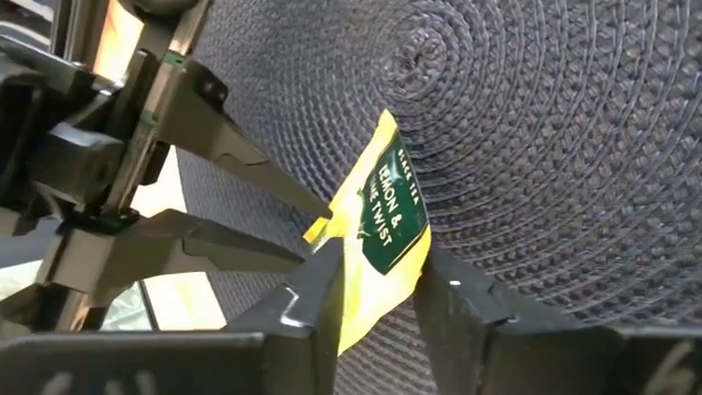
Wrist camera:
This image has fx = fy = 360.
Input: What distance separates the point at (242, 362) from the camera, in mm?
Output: 33 mm
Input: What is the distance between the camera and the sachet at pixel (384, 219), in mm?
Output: 105 mm
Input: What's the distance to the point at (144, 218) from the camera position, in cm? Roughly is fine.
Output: 14 cm
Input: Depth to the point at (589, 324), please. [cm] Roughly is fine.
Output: 10 cm
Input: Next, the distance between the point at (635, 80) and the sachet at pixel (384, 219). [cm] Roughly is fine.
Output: 7 cm
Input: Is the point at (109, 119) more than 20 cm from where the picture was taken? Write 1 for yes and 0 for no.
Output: 0
